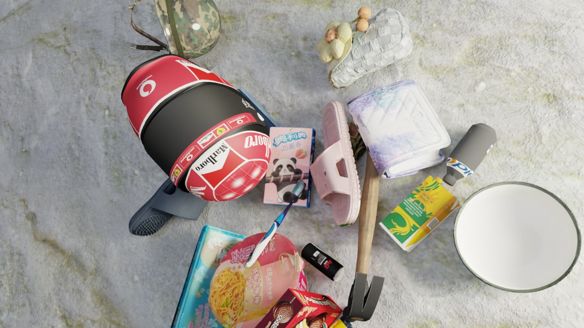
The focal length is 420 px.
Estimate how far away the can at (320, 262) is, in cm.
74.1
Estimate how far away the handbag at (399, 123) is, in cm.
72.7
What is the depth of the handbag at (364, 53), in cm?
80.6
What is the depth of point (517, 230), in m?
0.558
